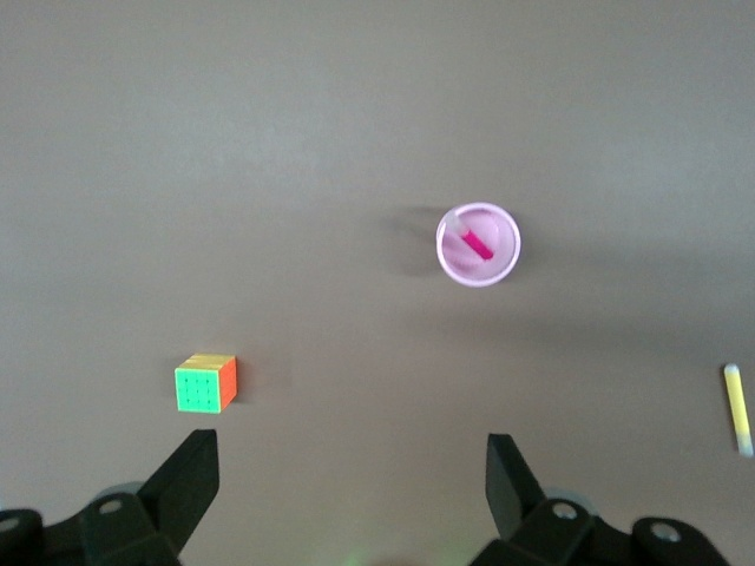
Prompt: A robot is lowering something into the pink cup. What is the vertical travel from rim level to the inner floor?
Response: 8.8 centimeters

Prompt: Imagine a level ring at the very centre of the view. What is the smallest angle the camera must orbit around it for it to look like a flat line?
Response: 78 deg

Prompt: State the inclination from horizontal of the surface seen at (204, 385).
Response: 1 deg

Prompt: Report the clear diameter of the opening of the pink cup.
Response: 8.3 centimeters

